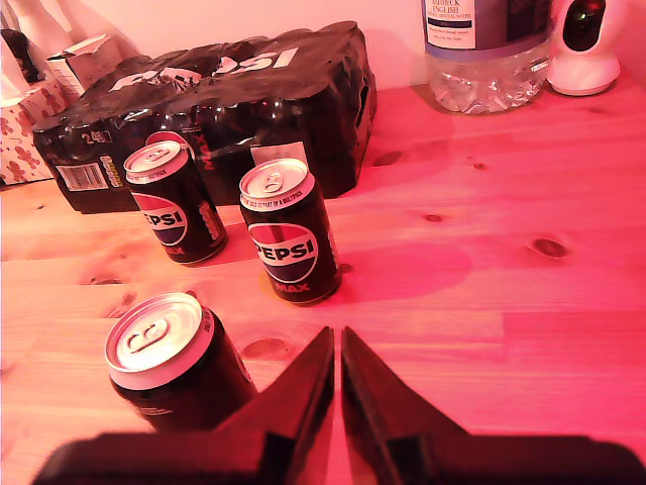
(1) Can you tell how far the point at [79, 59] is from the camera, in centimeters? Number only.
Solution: 68.9
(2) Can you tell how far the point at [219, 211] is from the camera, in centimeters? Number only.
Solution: 55.5
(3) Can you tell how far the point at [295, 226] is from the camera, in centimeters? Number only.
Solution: 34.6
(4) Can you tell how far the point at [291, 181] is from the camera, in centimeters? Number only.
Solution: 34.5
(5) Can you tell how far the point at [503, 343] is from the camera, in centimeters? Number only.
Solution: 33.3
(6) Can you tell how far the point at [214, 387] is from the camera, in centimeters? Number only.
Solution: 23.2
